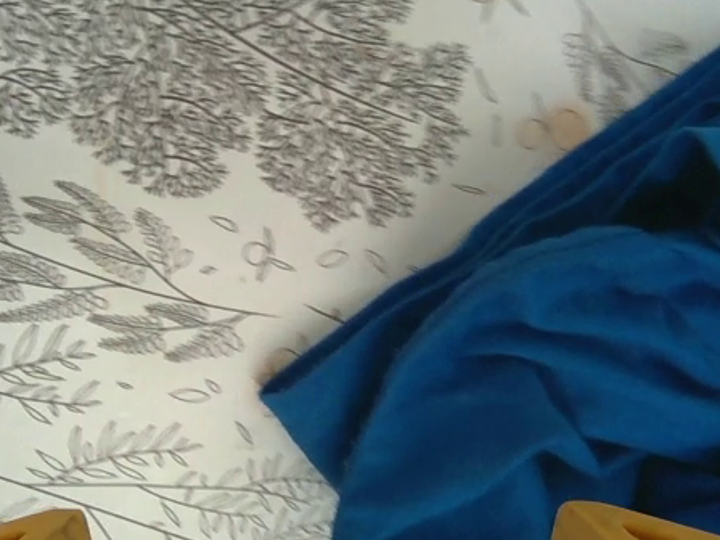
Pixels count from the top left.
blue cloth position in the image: (603, 399)
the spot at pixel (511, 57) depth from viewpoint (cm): 17.2
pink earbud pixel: can't see any pink earbud
